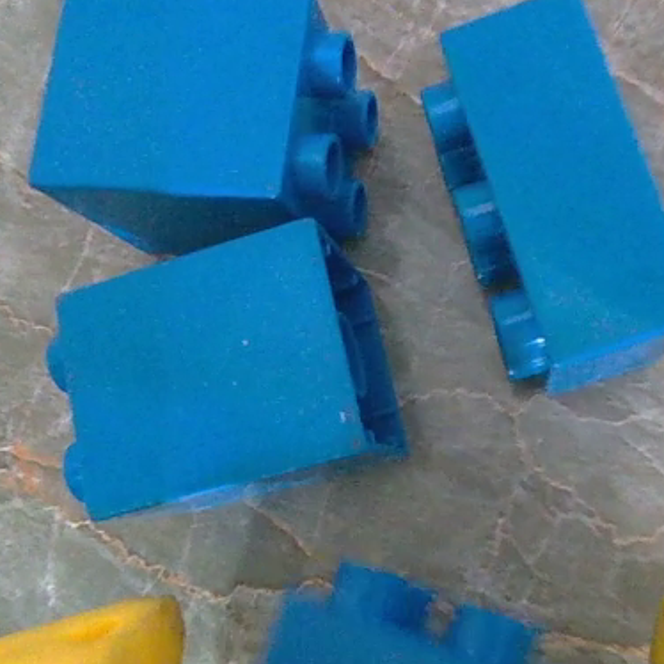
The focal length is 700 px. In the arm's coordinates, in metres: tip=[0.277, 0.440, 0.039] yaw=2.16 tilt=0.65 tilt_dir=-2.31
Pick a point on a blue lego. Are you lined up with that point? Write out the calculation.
Blue lego: pixel (570, 237)
Spot straight below the gripper: (420, 629)
Offset right in the picture: about 0.021 m
Offset up in the picture: about 0.050 m
Picture right, in the arm's axes = (cos(yaw), sin(yaw)) = (cos(2.16), sin(2.16)) = (-0.556, 0.831)
Picture up, in the arm's axes = (-sin(yaw), cos(yaw)) = (-0.831, -0.556)
Move = offset right * picture right + offset up * picture up = 0.021 * (-0.556, 0.831) + 0.050 * (-0.831, -0.556) = (-0.053, -0.010) m
Target = tip + move = (0.277, 0.440) + (-0.053, -0.010) = (0.224, 0.430) m
Distance to move = sqrt((-0.053)^2 + (-0.010)^2) = 0.054 m
Lined up (within 0.02 m)? 0.054 >= 0.02, so no
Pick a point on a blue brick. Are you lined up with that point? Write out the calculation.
Blue brick: pixel (222, 370)
Spot straight below the gripper: (420, 629)
Offset right in the picture: about -0.023 m
Offset up in the picture: about 0.034 m
Picture right, in the arm's axes = (cos(yaw), sin(yaw)) = (cos(2.16), sin(2.16)) = (-0.556, 0.831)
Picture up, in the arm's axes = (-sin(yaw), cos(yaw)) = (-0.831, -0.556)
Move = offset right * picture right + offset up * picture up = -0.023 * (-0.556, 0.831) + 0.034 * (-0.831, -0.556) = (-0.015, -0.038) m
Target = tip + move = (0.277, 0.440) + (-0.015, -0.038) = (0.262, 0.402) m
Distance to move = sqrt((-0.015)^2 + (-0.038)^2) = 0.041 m
Lined up (within 0.02 m)? 0.041 >= 0.02, so no
